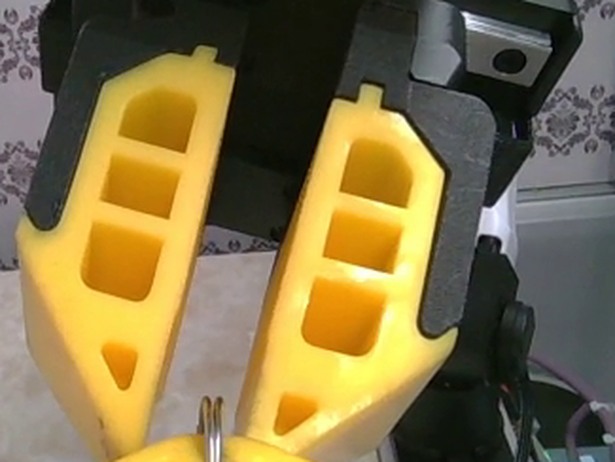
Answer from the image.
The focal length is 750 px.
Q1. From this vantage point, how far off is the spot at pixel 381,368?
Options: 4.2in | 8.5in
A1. 4.2in

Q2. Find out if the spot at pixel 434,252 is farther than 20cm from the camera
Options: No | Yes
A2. No

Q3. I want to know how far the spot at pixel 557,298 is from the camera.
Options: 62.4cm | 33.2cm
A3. 62.4cm

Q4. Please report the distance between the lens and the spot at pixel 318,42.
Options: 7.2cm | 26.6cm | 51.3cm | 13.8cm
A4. 13.8cm

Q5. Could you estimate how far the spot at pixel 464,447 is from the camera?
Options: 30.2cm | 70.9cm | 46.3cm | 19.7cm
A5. 46.3cm

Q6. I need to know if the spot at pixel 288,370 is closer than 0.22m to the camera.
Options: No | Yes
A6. Yes

